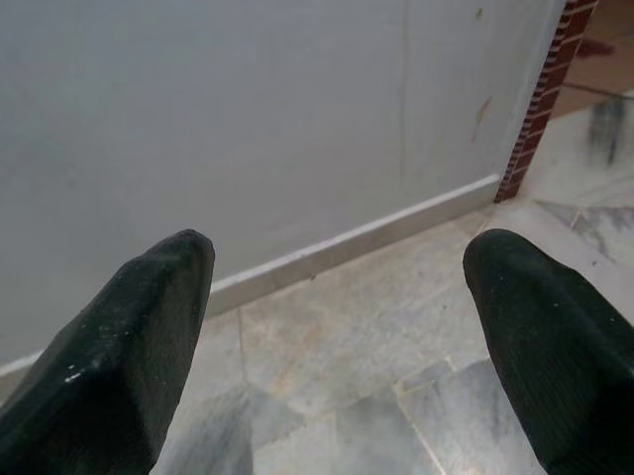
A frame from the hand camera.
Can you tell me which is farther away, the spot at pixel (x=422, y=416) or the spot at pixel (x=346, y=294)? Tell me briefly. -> The spot at pixel (x=346, y=294) is the farther one.
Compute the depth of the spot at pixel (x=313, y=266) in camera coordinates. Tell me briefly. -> About 90.7 centimeters from the camera.
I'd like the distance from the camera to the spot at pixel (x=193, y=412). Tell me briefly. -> Looks like 76.4 centimeters.
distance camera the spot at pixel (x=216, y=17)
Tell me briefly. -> I'd say 49.1 centimeters.
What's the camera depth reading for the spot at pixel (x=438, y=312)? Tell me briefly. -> Maybe 84.6 centimeters.
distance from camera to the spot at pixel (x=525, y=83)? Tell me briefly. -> The spot at pixel (x=525, y=83) sits about 78.6 centimeters away.
